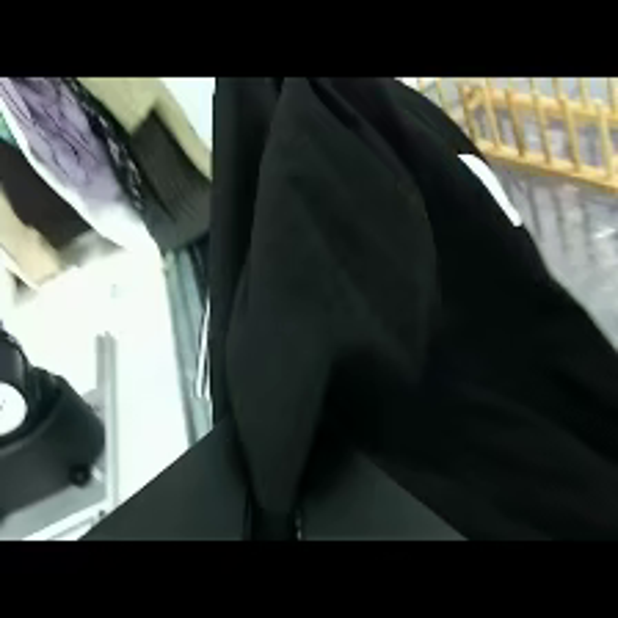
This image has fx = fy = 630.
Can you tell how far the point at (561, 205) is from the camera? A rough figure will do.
687 millimetres
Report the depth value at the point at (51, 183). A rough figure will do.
919 millimetres
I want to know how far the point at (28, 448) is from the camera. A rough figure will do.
597 millimetres
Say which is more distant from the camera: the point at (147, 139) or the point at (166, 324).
the point at (147, 139)
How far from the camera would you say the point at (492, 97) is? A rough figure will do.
908 millimetres
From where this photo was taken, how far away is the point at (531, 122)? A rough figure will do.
828 millimetres
